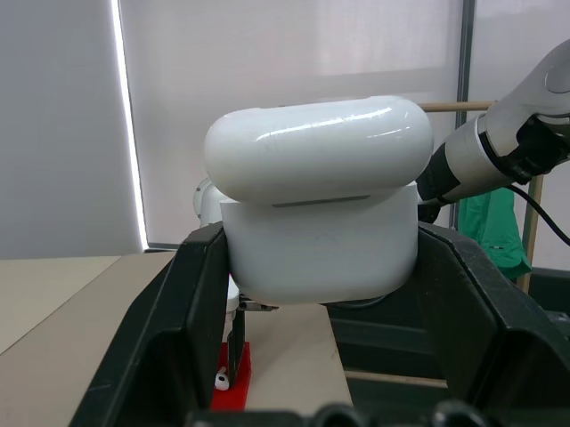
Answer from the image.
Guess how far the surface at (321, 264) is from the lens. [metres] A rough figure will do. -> 0.09 metres
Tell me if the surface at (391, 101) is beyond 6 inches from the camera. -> no
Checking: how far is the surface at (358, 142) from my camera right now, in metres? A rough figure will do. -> 0.07 metres
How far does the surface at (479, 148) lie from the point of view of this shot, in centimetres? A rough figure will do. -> 30 centimetres
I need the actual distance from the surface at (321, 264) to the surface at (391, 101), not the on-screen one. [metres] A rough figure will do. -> 0.04 metres
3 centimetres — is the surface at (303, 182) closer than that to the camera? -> no
